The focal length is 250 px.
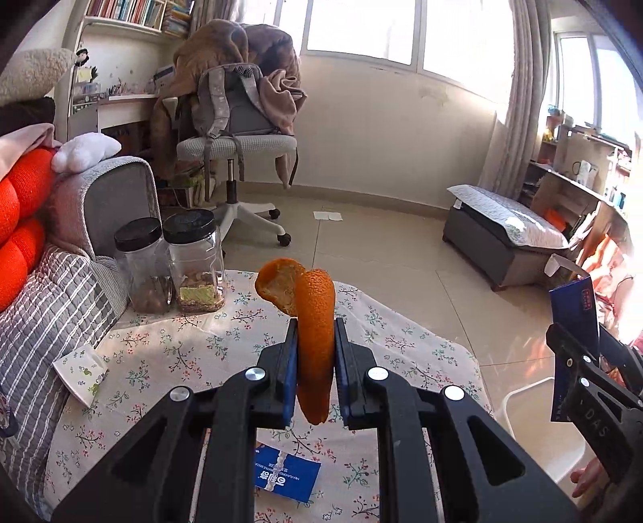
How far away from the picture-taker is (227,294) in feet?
1.495

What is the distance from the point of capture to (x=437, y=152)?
1485 millimetres

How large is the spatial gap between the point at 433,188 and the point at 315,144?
3.020 feet

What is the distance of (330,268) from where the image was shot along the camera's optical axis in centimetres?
103.9

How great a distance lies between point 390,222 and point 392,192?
0.318 meters

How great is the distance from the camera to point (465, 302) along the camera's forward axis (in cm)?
91.2

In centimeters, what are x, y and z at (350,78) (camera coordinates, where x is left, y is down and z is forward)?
(-22.3, -123.7, 127.6)

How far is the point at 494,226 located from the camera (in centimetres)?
96.2

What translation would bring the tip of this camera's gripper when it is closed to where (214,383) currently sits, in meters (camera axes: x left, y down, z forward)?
(0.143, 0.128, 0.168)

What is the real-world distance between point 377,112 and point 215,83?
3.537 feet

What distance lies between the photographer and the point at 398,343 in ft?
1.332

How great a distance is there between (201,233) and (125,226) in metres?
0.168

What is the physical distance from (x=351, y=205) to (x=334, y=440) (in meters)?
1.590

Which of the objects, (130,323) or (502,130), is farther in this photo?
(502,130)

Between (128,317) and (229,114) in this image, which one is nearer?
(128,317)

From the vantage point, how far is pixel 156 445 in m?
0.043

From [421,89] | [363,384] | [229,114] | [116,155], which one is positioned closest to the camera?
[363,384]

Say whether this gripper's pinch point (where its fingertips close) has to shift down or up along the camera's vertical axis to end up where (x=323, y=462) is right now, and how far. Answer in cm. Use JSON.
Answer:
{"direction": "down", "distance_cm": 19.5}

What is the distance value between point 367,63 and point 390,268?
1349 mm

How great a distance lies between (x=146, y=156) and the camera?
1.067 metres

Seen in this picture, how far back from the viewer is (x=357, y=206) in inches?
66.97

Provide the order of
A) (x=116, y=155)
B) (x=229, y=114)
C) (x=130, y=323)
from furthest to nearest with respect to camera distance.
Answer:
(x=116, y=155) → (x=229, y=114) → (x=130, y=323)

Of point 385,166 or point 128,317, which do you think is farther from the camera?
point 385,166

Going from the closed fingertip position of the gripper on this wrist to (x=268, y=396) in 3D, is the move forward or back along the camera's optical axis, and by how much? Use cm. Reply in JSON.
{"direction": "back", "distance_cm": 6.2}

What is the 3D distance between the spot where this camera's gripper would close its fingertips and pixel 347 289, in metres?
0.381

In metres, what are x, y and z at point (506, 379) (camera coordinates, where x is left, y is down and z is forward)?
(-0.632, 0.376, 0.582)

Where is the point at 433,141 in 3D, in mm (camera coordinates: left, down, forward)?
(-824, -877, 1447)
